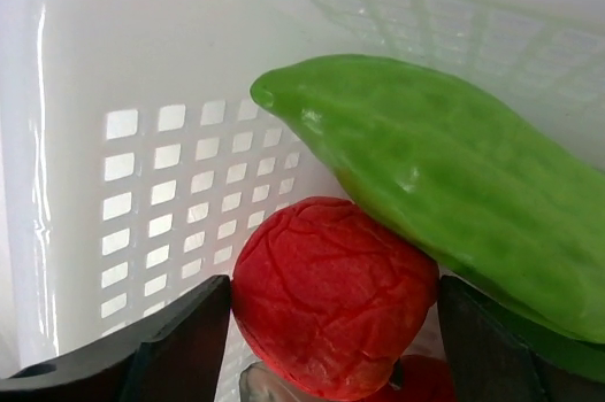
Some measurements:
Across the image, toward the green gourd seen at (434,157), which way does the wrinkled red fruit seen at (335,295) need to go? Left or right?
right
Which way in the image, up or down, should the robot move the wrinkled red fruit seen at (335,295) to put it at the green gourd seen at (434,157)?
up
